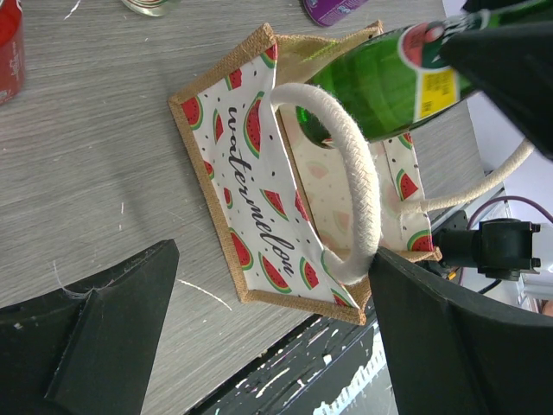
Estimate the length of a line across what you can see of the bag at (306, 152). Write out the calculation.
Physical size ≈ 20.2 cm
Opposite edges: (261, 27), (363, 309)
Apparent size = sqrt((363 - 261)^2 + (309 - 27)^2) = 300 px
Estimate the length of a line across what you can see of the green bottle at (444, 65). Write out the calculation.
Physical size ≈ 4.8 cm
Opposite edges: (420, 24), (464, 98)
Apparent size = sqrt((464 - 420)^2 + (98 - 24)^2) = 86 px
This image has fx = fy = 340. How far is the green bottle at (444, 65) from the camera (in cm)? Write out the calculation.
Distance from the camera = focal length * physical size / apparent size = 340 * 4.8 / 86 = 19.0 cm
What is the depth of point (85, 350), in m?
0.079
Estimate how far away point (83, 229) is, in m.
0.279
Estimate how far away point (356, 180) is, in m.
0.120
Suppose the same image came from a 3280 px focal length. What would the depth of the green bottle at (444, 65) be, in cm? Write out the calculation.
Distance from the camera = focal length * physical size / apparent size = 3280 * 4.8 / 86 = 183.1 cm
